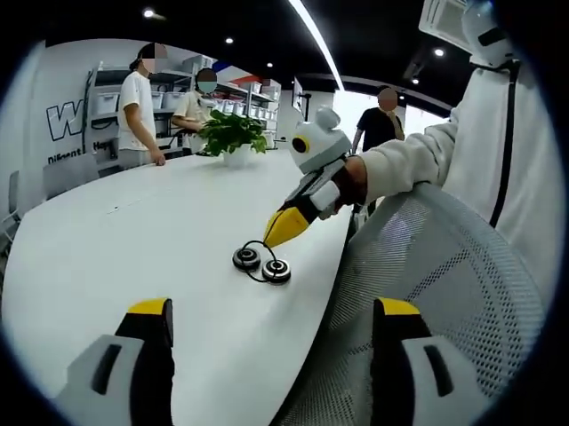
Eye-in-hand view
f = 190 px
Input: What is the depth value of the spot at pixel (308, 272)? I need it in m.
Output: About 0.289 metres
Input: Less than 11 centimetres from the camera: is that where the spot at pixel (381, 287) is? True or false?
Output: False
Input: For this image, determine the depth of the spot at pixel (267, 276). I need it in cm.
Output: About 25.5 centimetres
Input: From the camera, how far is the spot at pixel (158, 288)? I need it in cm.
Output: About 21.3 centimetres
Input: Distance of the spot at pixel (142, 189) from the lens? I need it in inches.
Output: About 22.3 inches
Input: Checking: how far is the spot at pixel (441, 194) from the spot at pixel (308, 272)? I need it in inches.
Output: About 9.5 inches
